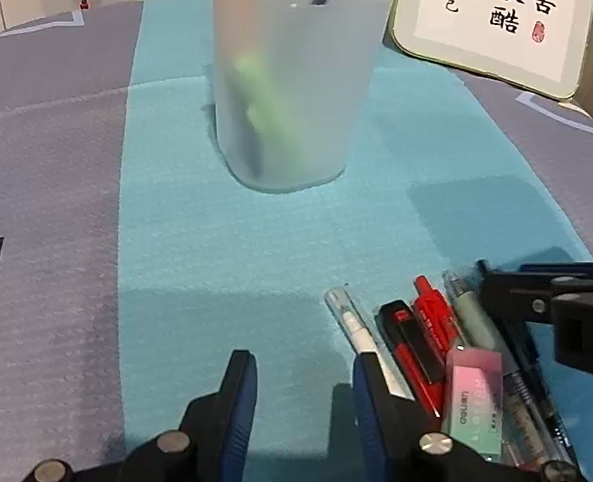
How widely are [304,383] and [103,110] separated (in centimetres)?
20.2

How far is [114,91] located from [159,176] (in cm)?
9.6

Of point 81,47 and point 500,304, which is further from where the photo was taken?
point 81,47

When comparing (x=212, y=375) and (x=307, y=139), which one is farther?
(x=307, y=139)

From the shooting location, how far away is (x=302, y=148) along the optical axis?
18.5cm

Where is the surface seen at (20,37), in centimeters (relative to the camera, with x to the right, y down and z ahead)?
(-27.0, -20.1, 30.4)

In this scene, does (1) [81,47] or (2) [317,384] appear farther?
(1) [81,47]

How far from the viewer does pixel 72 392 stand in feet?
0.423

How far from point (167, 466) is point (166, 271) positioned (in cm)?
10.6

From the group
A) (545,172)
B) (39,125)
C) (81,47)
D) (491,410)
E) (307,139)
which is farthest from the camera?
(81,47)

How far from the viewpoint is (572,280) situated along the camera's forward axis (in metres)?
0.113

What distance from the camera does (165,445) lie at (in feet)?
0.246

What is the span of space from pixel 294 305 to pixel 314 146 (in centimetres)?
7.3

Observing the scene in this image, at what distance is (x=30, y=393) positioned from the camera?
0.125 m

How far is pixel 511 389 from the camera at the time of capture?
0.464 ft

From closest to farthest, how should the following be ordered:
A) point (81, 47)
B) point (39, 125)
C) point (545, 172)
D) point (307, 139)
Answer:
point (307, 139) → point (39, 125) → point (545, 172) → point (81, 47)

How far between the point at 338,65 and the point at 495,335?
0.126m

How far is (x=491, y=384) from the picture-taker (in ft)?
0.416

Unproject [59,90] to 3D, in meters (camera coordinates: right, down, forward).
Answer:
(-0.167, -0.107, 0.245)

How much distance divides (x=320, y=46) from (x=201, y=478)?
0.143 meters

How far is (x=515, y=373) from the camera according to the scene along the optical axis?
0.145 meters

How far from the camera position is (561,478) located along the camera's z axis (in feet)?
0.193

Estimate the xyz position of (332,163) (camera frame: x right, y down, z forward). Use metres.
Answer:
(0.018, -0.038, 0.203)
